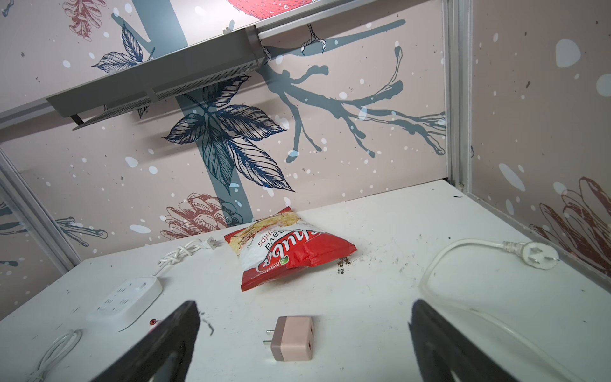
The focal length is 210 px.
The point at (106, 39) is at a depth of 51 cm.
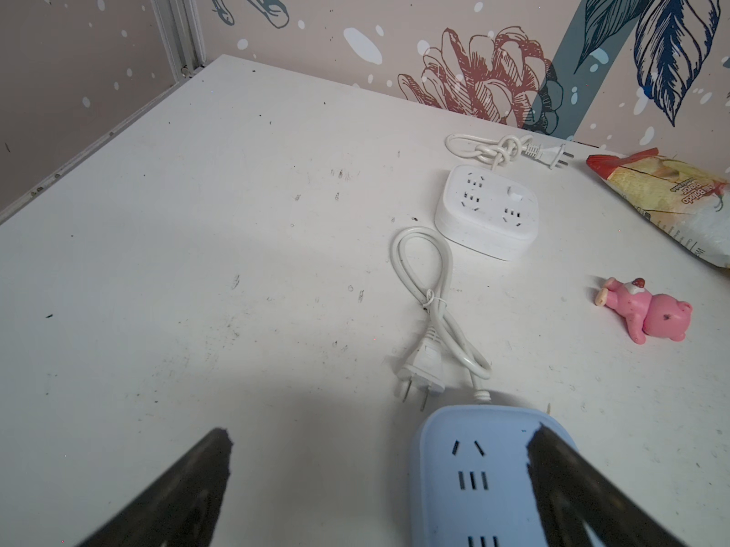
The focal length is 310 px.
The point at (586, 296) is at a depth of 29 cm.
